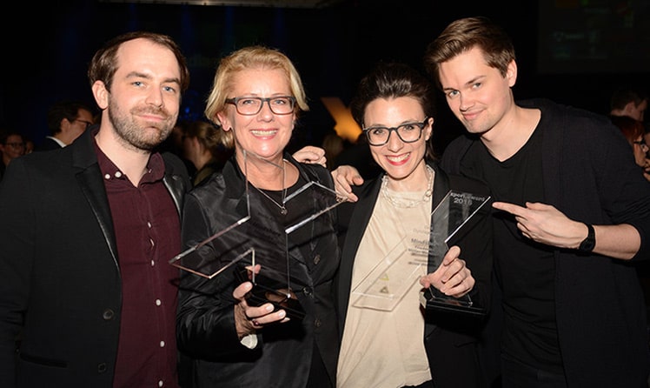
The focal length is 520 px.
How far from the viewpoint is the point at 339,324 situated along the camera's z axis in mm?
2230

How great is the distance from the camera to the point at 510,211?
2.08 m

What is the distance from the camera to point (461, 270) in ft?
6.44

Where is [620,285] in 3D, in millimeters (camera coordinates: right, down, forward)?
(1296, 403, 2281)

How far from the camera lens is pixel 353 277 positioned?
7.36 feet

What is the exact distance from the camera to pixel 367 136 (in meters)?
2.38

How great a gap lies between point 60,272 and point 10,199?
306 mm

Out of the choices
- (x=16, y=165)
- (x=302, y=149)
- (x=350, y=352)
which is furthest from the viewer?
(x=302, y=149)

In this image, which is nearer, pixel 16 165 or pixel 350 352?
pixel 16 165

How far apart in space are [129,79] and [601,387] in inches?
92.7

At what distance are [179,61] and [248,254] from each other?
1015mm

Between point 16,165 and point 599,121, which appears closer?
point 16,165

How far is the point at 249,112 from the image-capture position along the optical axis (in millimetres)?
2158

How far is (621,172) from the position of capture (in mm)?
2205

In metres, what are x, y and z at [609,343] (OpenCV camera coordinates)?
(1.22, 0.64, 2.22)

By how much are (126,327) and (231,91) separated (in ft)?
3.37

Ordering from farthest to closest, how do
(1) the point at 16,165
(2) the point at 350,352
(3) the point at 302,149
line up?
(3) the point at 302,149 > (2) the point at 350,352 > (1) the point at 16,165

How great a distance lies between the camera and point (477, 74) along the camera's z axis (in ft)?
7.68

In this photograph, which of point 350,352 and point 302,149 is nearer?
point 350,352

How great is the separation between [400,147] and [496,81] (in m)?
0.56

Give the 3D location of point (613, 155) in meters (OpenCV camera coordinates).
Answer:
(1.23, -0.16, 2.21)

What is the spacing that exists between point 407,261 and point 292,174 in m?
0.65

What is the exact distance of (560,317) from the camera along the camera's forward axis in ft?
7.29
